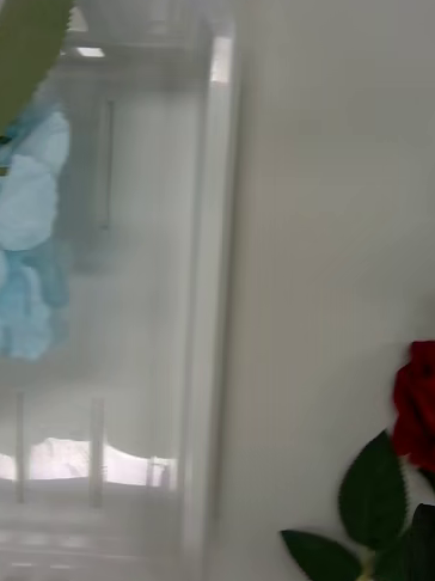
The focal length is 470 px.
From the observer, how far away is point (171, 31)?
24.6cm

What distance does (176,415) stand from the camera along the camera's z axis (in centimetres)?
29.9

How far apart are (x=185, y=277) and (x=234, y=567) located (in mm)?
198

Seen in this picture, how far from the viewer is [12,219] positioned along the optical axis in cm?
18.3

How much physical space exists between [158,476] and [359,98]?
0.878 feet

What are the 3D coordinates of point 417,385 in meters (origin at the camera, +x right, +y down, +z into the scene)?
(0.111, 0.053, 0.263)

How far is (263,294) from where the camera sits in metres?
0.295

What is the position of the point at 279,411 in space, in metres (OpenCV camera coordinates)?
(0.039, 0.078, 0.303)

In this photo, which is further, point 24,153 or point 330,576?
point 330,576

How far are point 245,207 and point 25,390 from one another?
0.181 m

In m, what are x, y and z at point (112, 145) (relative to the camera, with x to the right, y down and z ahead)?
(-0.063, -0.088, 0.280)

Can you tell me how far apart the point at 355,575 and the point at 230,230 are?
9.50 inches

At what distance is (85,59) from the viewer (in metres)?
0.267

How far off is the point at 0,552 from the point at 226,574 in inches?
5.78

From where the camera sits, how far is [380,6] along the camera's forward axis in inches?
10.95

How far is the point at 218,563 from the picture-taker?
1.028 feet

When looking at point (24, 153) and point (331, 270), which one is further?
point (331, 270)

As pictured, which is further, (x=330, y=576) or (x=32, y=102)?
(x=330, y=576)

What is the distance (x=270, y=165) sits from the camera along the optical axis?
287mm

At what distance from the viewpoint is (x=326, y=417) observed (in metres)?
0.304

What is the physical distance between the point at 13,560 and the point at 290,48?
35.5 cm
